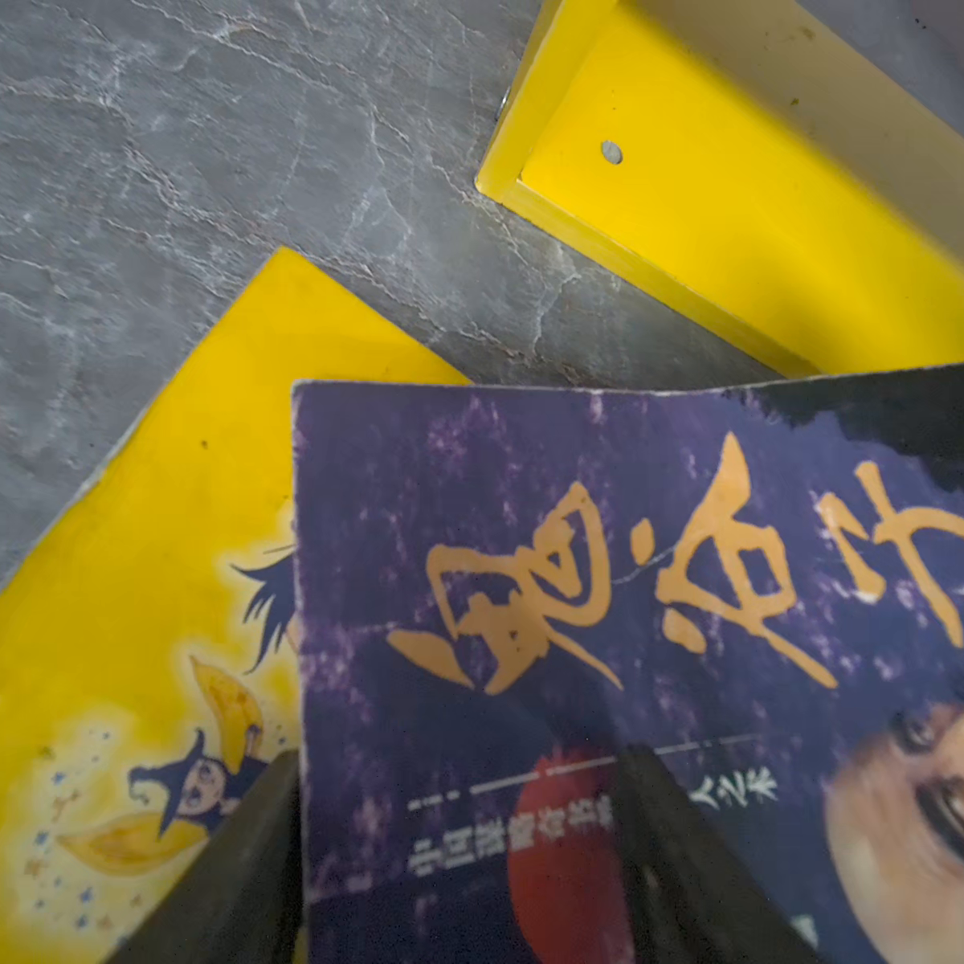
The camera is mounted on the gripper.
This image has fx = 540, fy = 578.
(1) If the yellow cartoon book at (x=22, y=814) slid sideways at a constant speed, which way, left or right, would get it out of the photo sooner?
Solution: Left.
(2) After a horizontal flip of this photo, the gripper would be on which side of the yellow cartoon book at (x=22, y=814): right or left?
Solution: Left.
